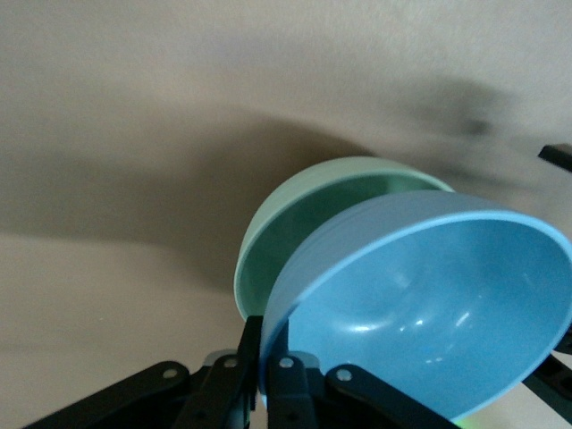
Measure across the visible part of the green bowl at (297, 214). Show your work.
Real size ~ 10.0 cm
Edge pixels: (235, 273), (401, 164)
Size in pixels = sqrt((401 - 235)**2 + (273 - 164)**2) = 199 px
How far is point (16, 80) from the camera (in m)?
0.155
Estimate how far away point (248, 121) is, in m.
0.183
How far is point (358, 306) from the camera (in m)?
0.192
